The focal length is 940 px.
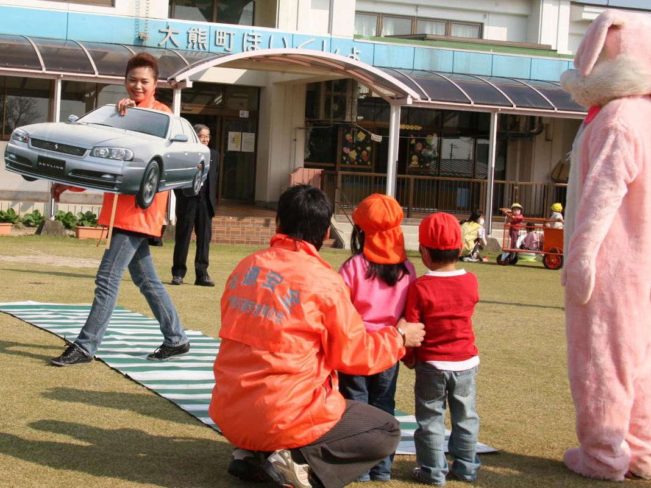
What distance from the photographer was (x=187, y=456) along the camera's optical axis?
4.16 m

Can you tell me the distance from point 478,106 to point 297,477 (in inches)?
689

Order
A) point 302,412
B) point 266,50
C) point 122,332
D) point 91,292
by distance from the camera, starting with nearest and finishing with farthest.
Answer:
point 302,412, point 122,332, point 91,292, point 266,50

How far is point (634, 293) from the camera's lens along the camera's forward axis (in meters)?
4.17

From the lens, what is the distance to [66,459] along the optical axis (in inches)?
157

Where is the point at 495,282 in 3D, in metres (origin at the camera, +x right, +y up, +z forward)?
(2.49, -0.56, 13.76)

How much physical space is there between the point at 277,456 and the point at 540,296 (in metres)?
9.07

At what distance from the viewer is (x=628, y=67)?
4.27 metres

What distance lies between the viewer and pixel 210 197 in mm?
10777

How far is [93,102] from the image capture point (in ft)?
66.3

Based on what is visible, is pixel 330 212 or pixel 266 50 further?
pixel 266 50

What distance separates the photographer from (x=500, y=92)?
21.1 meters

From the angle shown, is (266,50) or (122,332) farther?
(266,50)

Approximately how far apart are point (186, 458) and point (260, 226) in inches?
600

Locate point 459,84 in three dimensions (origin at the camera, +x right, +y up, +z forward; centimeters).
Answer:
(301, 357, 2104)

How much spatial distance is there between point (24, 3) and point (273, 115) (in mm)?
6119

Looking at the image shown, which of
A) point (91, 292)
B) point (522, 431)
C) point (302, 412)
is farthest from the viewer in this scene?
point (91, 292)

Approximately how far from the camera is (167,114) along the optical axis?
5.97 metres

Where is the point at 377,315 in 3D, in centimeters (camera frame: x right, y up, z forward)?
(22, -31, 402)

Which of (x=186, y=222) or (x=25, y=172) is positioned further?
(x=186, y=222)

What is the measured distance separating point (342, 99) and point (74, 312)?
15246 mm

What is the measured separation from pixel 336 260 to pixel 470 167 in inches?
380

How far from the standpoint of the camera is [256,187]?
23.2 metres
